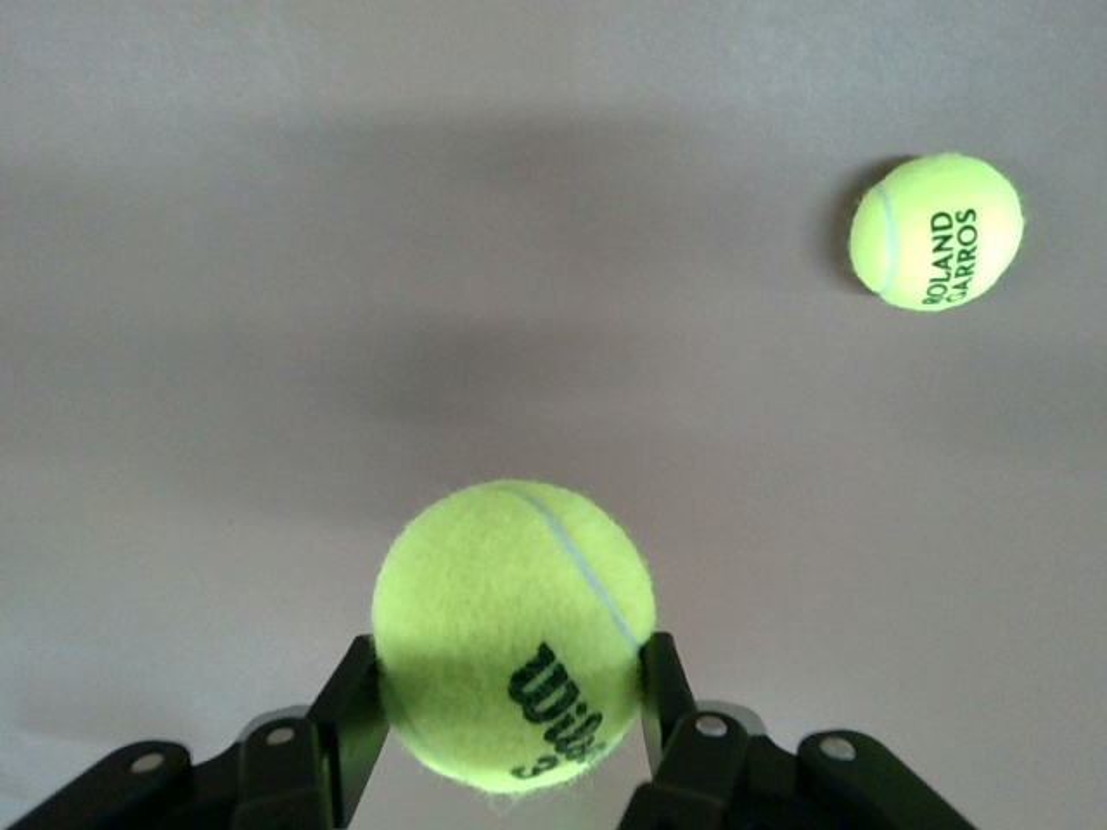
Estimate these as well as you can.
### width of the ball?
5.6 centimetres

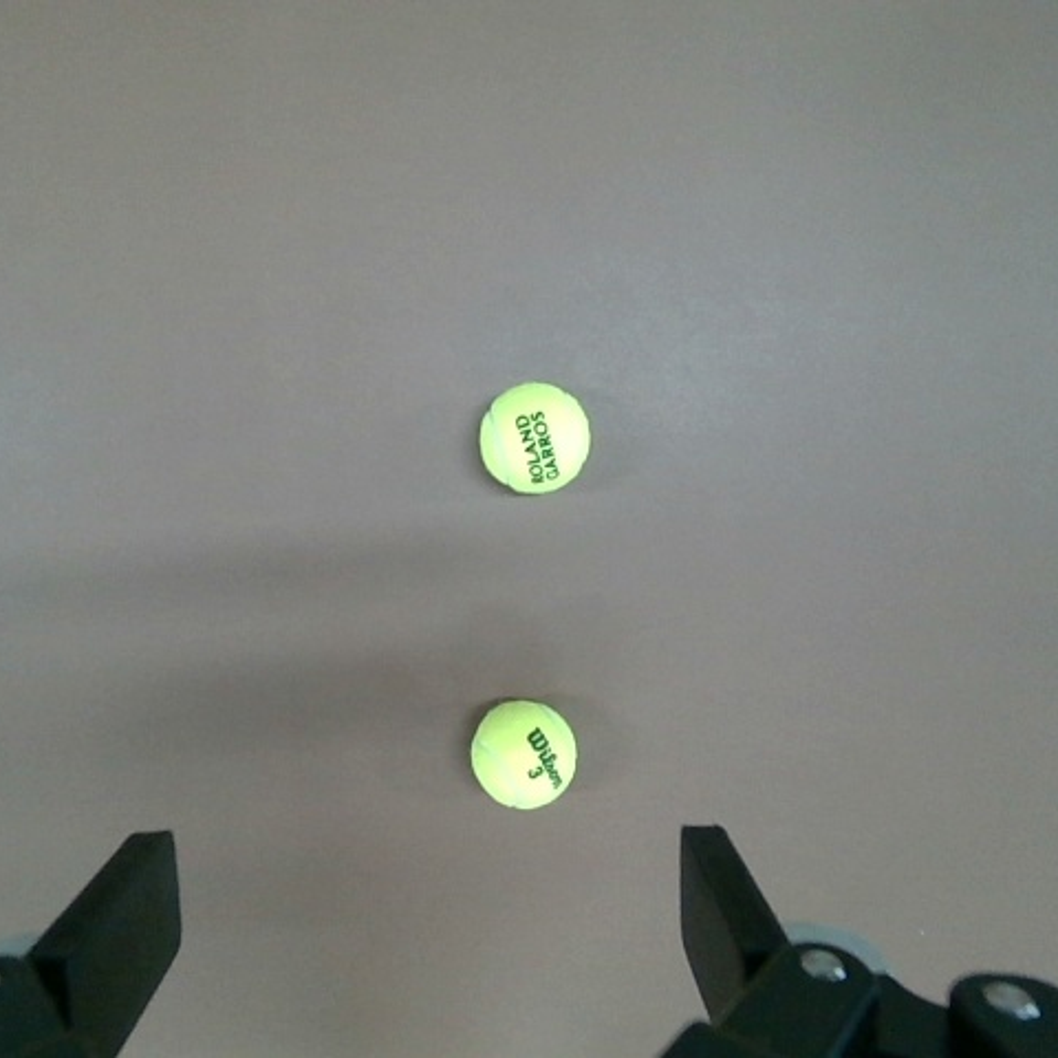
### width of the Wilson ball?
6.6 centimetres

